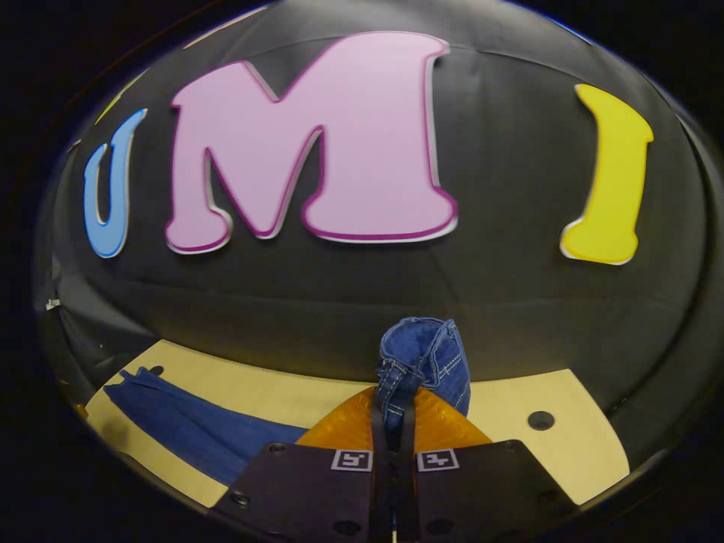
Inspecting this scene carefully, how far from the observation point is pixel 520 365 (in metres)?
0.408

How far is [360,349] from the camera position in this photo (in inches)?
16.62

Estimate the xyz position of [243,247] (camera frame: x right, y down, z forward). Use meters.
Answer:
(-0.187, -0.043, 0.346)

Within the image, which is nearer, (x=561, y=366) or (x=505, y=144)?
(x=505, y=144)

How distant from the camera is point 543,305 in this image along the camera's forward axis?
1.098 ft

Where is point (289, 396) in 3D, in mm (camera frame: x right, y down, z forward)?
(-149, 273, 401)

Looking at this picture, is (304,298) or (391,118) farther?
(304,298)

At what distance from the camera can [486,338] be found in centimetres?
38.6

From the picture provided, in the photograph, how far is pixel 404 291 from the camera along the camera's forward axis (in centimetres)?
35.5

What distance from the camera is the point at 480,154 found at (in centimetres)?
24.2

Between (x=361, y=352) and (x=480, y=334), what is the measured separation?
0.221 metres

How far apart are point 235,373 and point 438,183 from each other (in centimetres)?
56.8

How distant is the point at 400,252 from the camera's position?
12.70 inches

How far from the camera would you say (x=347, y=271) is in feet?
1.144

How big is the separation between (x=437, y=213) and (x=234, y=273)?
13.22 inches

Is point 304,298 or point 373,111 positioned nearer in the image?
point 373,111

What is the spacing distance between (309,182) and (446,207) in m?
0.177

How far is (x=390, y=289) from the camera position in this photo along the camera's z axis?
0.355 metres

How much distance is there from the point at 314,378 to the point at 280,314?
0.184 metres

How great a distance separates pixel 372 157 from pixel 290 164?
0.101 meters

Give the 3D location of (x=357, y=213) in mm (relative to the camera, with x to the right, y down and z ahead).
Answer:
(-6, -82, 296)
